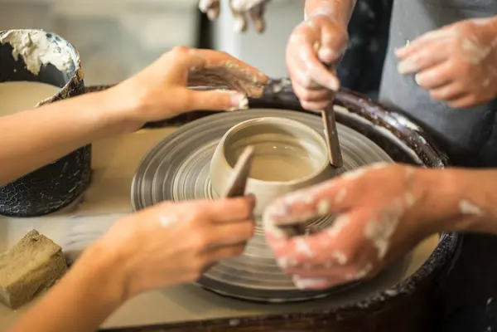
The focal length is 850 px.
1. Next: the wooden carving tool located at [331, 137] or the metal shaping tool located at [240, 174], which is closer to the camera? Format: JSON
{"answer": "metal shaping tool"}
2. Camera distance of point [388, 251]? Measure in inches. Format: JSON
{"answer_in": 30.0}
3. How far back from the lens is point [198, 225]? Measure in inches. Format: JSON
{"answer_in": 29.6}
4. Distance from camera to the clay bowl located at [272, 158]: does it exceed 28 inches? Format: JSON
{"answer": true}
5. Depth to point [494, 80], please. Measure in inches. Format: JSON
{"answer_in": 33.9}
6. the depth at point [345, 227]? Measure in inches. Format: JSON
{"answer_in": 29.0}
